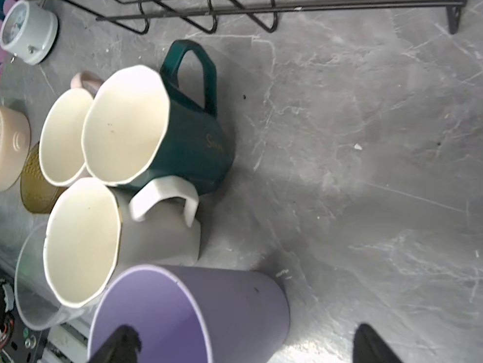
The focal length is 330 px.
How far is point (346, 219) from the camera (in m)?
0.25
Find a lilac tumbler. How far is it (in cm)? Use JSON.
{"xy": [210, 318], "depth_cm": 16.1}
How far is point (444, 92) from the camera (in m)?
0.24
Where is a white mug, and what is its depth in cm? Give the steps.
Position in the image: (88, 237)
Opposite edges: (45, 243), (199, 241)
Apparent size = √((199 - 45)² + (243 - 241)²) = 154 px
True size ≈ 12.2 cm
Distance = focal length × true size / apparent size = 330 × 12.2 / 154 = 26.1 cm
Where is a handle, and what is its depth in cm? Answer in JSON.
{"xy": [180, 46], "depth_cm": 24.5}
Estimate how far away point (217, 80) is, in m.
0.34
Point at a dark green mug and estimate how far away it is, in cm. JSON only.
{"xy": [135, 103], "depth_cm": 27.1}
